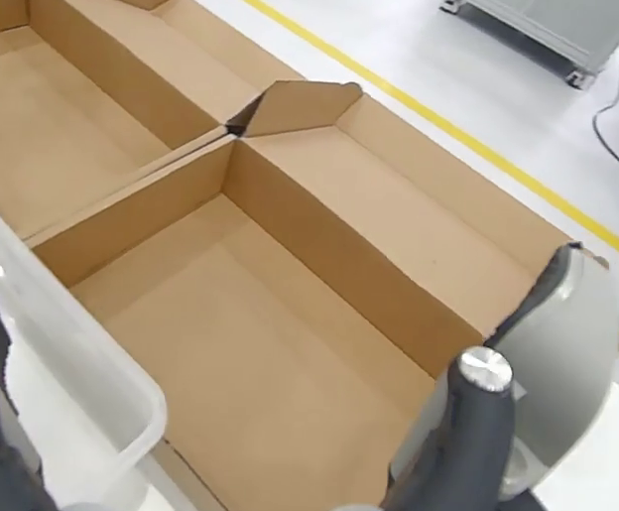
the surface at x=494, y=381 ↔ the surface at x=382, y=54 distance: 221.9 cm
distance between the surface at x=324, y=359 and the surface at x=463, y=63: 223.7 cm
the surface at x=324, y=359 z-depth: 38.6 cm
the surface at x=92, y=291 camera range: 35.1 cm
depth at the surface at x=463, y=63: 226.6 cm
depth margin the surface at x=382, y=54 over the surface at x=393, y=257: 170.3 cm
